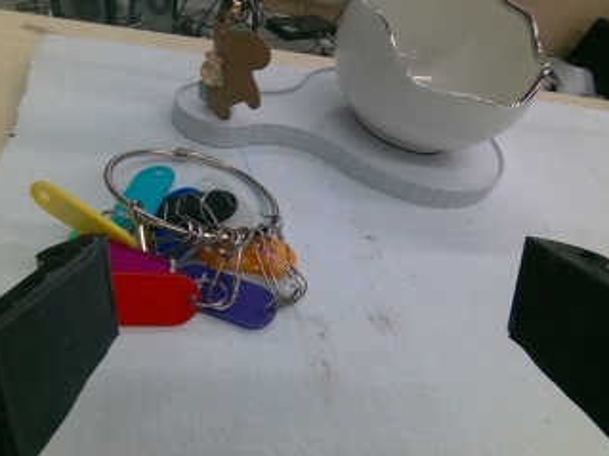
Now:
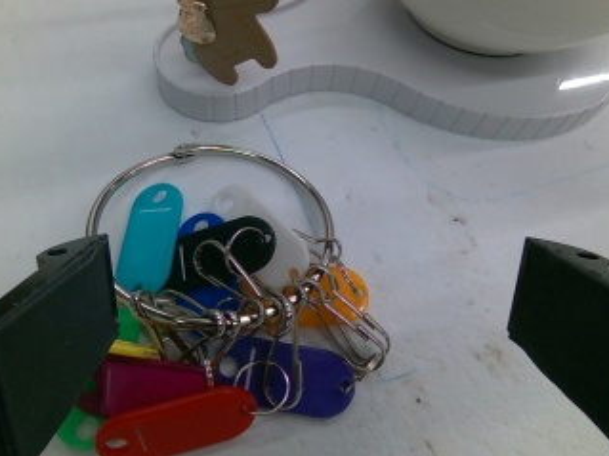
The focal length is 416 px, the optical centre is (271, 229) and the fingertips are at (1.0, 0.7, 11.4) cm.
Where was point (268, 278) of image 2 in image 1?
[228, 225]
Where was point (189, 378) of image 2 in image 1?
[158, 265]
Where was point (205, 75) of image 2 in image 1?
[208, 111]
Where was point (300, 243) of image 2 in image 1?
[254, 212]
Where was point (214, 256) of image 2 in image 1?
[192, 203]
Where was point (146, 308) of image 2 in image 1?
[140, 211]
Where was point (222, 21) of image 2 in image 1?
[230, 73]
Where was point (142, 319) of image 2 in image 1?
[136, 219]
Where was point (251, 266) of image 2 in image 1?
[217, 215]
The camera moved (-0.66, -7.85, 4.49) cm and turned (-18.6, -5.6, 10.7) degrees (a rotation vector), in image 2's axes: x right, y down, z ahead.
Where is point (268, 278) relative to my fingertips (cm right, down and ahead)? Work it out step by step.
In image 1: (228, 225)
Lens distortion: small
Without the rotation = (228, 225) rotated by (18.6, 5.6, -10.7) degrees = (255, 91)
Disparity in y = 91 - 278 = -187 px
Pixels from centre = 91 - 229 = -138 px
Depth = (focal length * move down - pixels from centre * move ahead) / disparity = (416 * (-7.85) - (-138) * 4.49) / (-187) = (-3265.6 - (-619.62)) / (-187) = -2645.98 / (-187) = 14.1 cm
Right of the camera = (x - centre x) * depth / focal length = (268 - 271) * 14.1 / 416 = -0.1 cm
Down from the camera = (y - centre y) * depth / focal length = (278 - 229) * 14.1 / 416 = 1.7 cm
Offset = (right, down, depth) - fingertips = (-0.1, 1.7, 14.1) - (1.0, 0.7, 11.4) = (-1.1, 1.0, 2.7) cm
Between the fingers? no
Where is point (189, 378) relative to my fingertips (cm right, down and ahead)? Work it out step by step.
In image 1: (158, 265)
Lens distortion: small
Without the rotation = (158, 265) rotated by (18.6, 5.6, -10.7) degrees = (195, 146)
Disparity in y = 146 - 378 = -232 px
Pixels from centre = 146 - 229 = -83 px
Depth = (focal length * move down - pixels from centre * move ahead) / disparity = (416 * (-7.85) - (-83) * 4.49) / (-232) = (-3265.6 - (-372.67)) / (-232) = -2892.93 / (-232) = 12.5 cm
Right of the camera = (x - centre x) * depth / focal length = (189 - 271) * 12.5 / 416 = -2.5 cm
Down from the camera = (y - centre y) * depth / focal length = (378 - 229) * 12.5 / 416 = 4.5 cm
Offset = (right, down, depth) - fingertips = (-2.5, 4.5, 12.5) - (1.0, 0.7, 11.4) = (-3.5, 3.8, 1.1) cm
Between the fingers? no
